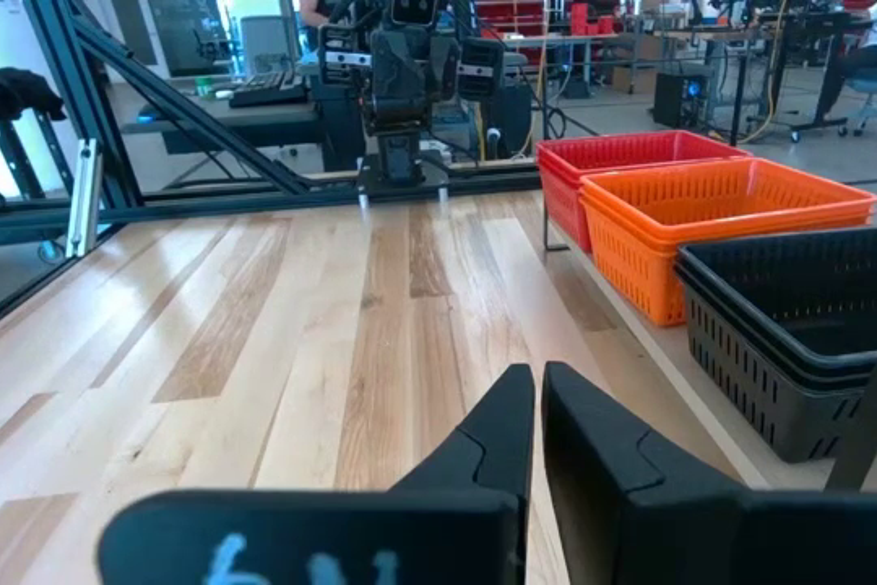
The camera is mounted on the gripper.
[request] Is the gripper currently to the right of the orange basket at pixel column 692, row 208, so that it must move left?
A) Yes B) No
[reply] B
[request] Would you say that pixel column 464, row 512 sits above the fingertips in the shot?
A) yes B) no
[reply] B
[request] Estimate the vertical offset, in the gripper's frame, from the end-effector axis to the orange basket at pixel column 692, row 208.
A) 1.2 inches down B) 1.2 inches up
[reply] A
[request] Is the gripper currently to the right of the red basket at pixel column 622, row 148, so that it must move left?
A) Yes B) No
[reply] B
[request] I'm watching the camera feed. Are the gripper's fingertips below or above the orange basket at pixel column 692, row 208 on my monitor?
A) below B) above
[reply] A
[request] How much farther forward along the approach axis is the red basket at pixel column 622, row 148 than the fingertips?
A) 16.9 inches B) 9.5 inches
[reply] A
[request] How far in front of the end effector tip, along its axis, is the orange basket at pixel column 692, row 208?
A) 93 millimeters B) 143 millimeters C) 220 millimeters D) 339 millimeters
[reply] D
